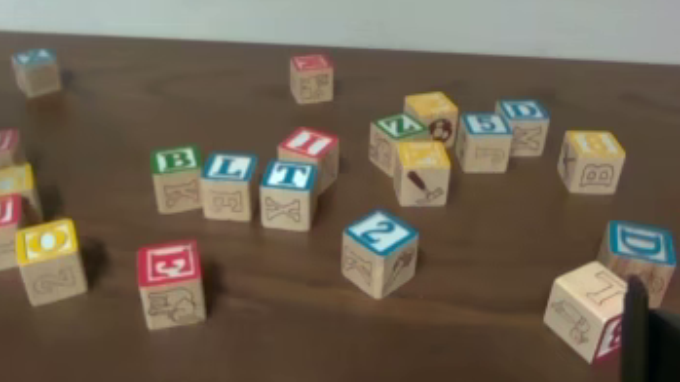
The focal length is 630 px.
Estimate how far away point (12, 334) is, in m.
0.316
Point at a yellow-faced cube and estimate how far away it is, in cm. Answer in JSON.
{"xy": [589, 160], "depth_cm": 40.2}
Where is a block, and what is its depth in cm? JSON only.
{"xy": [170, 264], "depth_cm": 31.3}
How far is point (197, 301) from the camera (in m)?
0.312
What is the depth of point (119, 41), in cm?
64.0
